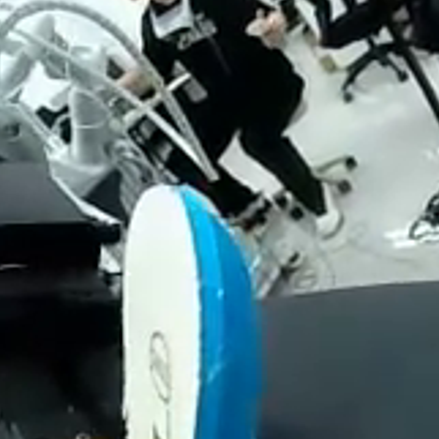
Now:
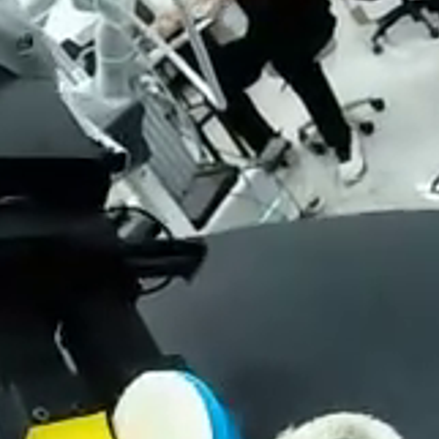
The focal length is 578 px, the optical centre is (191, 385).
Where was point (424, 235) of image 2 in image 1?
[400, 305]
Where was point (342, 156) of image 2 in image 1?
[318, 212]
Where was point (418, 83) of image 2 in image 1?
[390, 128]
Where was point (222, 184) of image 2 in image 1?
hidden
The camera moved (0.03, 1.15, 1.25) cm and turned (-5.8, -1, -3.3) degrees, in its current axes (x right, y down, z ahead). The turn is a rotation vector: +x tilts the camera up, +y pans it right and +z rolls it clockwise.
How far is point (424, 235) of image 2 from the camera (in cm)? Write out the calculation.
In image 1: (400, 305)
Lens distortion: too large to triangulate
Depth by eye ≈ 27.2 cm
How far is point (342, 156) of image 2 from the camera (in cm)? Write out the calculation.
In image 1: (318, 212)
Lens distortion: too large to triangulate
Depth by eye ≈ 207.2 cm
